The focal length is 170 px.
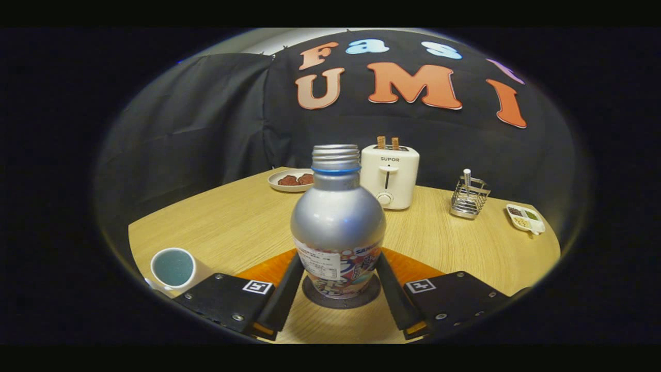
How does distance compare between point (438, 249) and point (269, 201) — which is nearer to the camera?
point (438, 249)

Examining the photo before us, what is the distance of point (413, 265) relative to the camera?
0.10 m

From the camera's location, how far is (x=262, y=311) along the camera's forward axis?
5.6 cm

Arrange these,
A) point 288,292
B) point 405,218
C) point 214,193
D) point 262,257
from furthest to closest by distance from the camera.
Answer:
point 214,193 > point 405,218 > point 262,257 > point 288,292

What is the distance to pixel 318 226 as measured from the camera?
3.61 inches

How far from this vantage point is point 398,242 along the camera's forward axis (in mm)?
280

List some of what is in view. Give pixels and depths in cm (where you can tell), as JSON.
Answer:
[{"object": "cup", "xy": [173, 268]}, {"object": "dark round coaster", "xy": [338, 301]}, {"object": "worktop", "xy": [248, 222], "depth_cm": 32.9}]

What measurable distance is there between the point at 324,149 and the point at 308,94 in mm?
839

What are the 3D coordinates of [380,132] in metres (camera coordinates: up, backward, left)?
(0.289, -0.648, -0.190)

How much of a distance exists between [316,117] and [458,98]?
26.06 inches

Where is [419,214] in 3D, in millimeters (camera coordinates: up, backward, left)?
(-59, -369, -202)

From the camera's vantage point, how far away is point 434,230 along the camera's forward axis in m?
0.30

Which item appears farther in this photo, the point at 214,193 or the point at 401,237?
the point at 214,193

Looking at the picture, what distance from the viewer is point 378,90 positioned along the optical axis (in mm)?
557

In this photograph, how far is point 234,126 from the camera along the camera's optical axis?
0.70 meters

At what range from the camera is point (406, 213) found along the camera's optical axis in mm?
379

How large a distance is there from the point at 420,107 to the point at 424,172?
307mm

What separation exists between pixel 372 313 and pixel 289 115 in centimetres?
99.7
